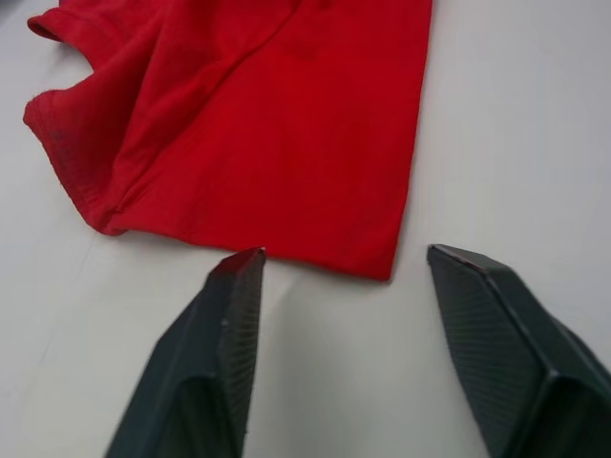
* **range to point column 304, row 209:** 0.11 metres
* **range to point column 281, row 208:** 0.12 metres
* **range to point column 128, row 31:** 0.20 metres
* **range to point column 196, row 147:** 0.14 metres
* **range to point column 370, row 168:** 0.11 metres
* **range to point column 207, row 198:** 0.12 metres
